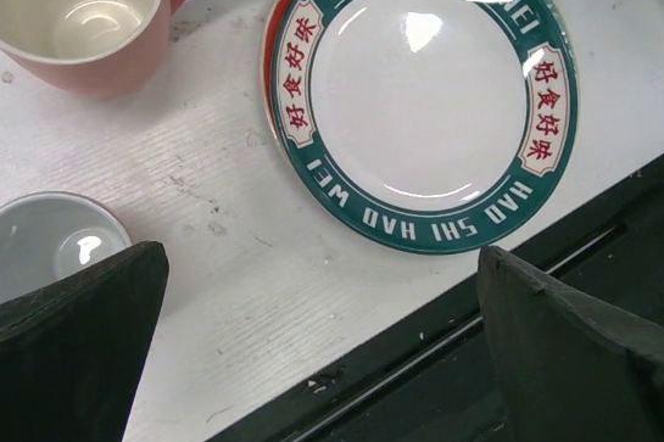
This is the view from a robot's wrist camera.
[request] The small white bowl near <20, 253> left of gripper?
[reply] yes
[request] Will moving the gripper forward by 0.079 m overshoot the small white bowl near <20, 253> at the fingertips?
[reply] yes
